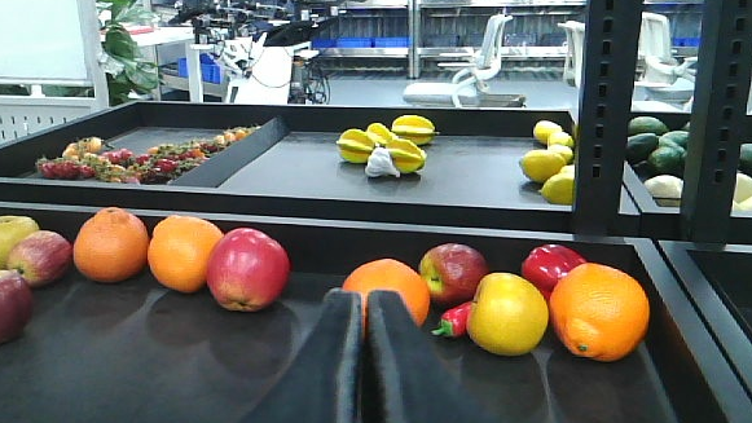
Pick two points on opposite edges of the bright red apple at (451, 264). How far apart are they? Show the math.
Physical span ~ 6.8 cm
Endpoints: (442, 244), (466, 299)
Span in the image = sqrt((466 - 442)**2 + (299 - 244)**2) = 60 px
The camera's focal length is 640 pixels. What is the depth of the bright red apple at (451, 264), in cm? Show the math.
Depth = focal length * physical span / span in the image = 640 * 6.8 / 60 = 72.5 cm
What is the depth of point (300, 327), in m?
0.727
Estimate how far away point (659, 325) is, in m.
0.634
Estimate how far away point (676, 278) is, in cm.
69.5
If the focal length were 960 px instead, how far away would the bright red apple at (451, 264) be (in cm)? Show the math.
Depth = focal length * physical span / span in the image = 960 * 6.8 / 60 = 108.8 cm
